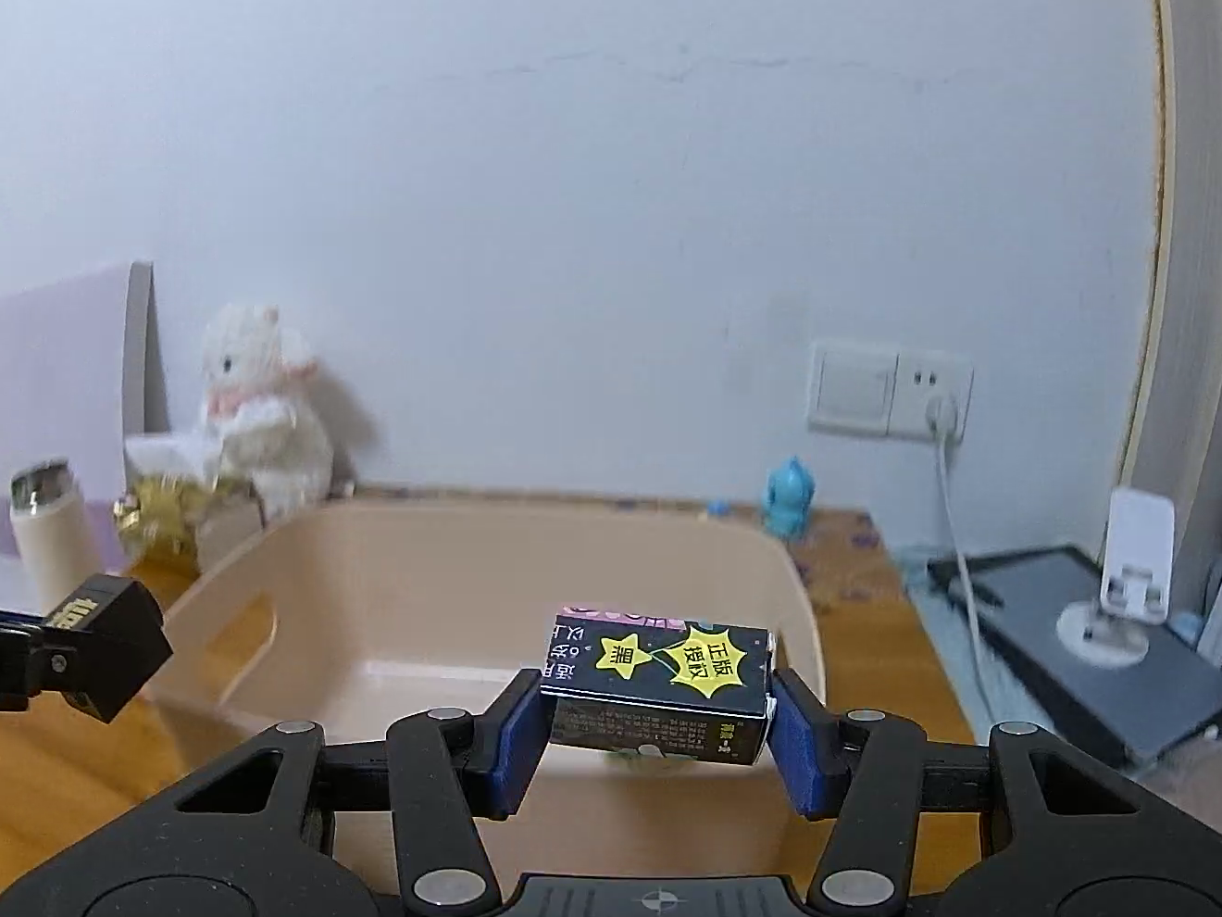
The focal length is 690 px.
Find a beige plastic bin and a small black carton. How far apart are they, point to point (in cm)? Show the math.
Beige plastic bin: at (403, 609), depth ≈ 41.9 cm
Small black carton: at (650, 684), depth ≈ 13.2 cm
Gap in the image plane ≈ 16.1 cm
Depth gap = 41.9 − 13.2 = 28.7 cm
Total distance = √(gap in the image plane² + depth gap²) = √(16.1² + 28.7²) = 32.9 cm
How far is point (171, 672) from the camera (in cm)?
26.1
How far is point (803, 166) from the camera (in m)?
0.585
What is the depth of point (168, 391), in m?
0.711
